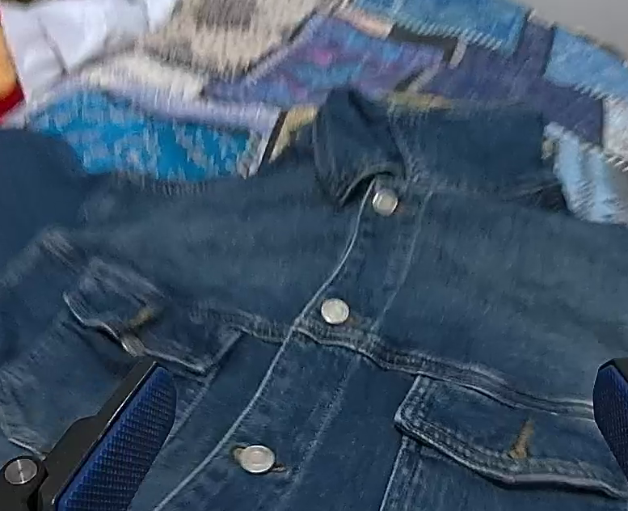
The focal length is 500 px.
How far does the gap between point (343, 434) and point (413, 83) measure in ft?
1.242

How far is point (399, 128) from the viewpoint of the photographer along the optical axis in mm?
387

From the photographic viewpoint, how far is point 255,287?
32.5cm

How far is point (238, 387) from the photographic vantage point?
268mm

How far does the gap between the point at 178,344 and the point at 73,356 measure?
0.240ft

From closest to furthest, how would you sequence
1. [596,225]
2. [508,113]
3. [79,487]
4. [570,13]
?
1. [79,487]
2. [596,225]
3. [508,113]
4. [570,13]

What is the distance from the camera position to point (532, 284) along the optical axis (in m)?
0.293

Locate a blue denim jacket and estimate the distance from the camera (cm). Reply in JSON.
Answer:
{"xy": [378, 384], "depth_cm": 26.2}

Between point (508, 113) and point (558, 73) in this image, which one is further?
point (558, 73)

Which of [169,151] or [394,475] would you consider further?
[169,151]

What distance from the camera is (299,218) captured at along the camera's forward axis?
370 mm

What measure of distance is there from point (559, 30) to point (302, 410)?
686 millimetres

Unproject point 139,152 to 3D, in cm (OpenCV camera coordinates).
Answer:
(-18.2, -10.2, 48.4)

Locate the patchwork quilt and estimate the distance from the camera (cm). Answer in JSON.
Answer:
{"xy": [297, 51], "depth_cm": 61.5}

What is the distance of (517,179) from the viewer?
0.342 meters

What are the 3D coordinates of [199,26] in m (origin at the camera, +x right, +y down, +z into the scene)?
(-0.170, -0.315, 0.633)

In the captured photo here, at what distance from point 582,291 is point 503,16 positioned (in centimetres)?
55.7

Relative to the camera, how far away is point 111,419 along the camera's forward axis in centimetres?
8.7

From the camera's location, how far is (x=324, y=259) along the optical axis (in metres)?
0.337
